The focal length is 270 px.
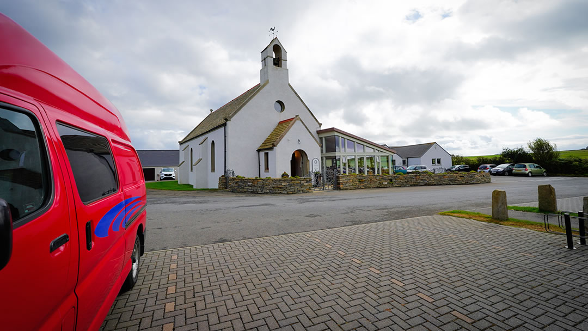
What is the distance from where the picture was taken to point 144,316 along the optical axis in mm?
3070

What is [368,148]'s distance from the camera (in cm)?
2617

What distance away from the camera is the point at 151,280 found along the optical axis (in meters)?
4.03

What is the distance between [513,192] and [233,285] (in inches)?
709

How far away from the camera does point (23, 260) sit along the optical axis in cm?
130

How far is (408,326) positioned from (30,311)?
10.1 feet

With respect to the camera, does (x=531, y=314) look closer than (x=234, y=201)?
Yes

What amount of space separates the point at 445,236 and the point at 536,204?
699 centimetres

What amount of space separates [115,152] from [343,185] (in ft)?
57.7

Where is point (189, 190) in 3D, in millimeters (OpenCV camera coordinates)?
(-8142, 1977, 21125)

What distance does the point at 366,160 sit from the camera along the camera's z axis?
25.9 metres

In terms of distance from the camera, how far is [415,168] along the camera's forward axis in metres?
39.6

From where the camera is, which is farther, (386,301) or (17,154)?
(386,301)

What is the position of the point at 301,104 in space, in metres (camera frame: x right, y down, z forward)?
(0.70, -5.75, 25.62)

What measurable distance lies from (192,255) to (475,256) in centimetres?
518

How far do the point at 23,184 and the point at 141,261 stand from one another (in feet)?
12.9

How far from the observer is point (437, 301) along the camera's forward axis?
10.9 feet

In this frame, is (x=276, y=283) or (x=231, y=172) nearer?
(x=276, y=283)

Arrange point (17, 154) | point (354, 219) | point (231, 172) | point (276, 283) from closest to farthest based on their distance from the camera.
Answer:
point (17, 154), point (276, 283), point (354, 219), point (231, 172)

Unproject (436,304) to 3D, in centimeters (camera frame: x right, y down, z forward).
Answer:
(172, 167, 326)

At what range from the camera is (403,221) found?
7.97 m

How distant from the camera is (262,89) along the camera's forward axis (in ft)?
75.7

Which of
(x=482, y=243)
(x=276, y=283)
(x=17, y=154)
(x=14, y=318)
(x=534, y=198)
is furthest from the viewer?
(x=534, y=198)
